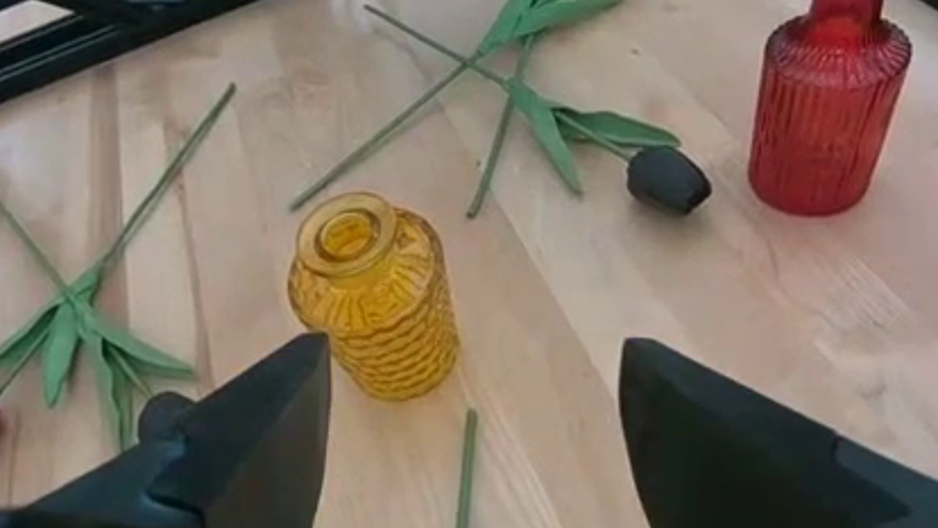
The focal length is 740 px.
**Find a red vase. Give the pixel, then the depth in centimeters. Answer in JSON.**
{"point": [828, 82], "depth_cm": 32}

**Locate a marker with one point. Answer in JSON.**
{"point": null}

**From the fingertips, how far forward (along the gripper axis) is the yellow ribbed vase in centimeters? Roughly is fine. Answer in JSON.**
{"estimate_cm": 18}

